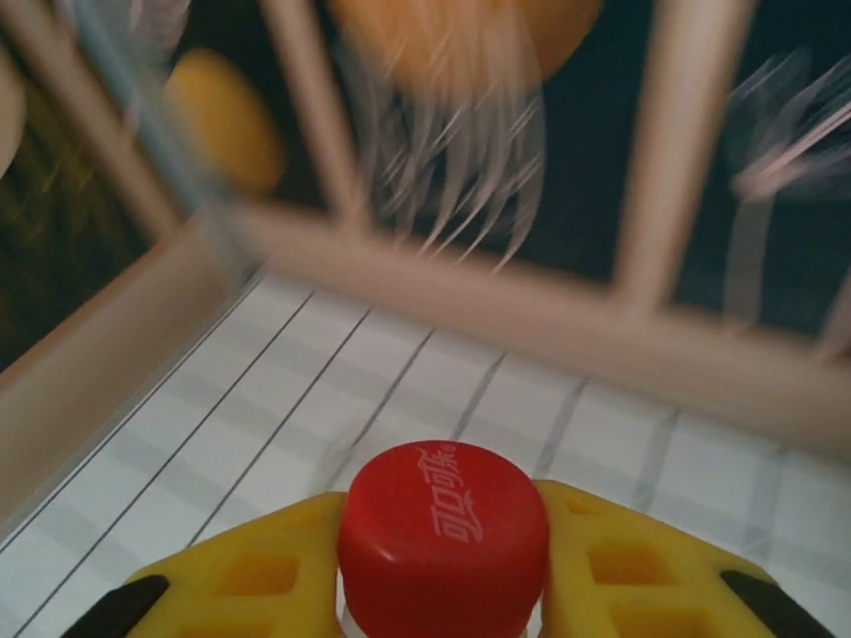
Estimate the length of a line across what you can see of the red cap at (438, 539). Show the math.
Real size ≈ 2.9 cm
Edges: (339, 539), (548, 539)
Size in pixels = 548 - 339 = 209 px
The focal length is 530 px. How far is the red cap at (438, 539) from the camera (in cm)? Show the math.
Distance = focal length · real size / size in pixels = 530 · 2.9 / 209 = 7.4 cm
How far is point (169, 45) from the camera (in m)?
0.589
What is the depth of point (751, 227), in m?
0.410
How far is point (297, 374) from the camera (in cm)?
68.3
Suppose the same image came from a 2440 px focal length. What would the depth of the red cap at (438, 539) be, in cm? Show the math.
Distance = focal length · real size / size in pixels = 2440 · 2.9 / 209 = 33.9 cm
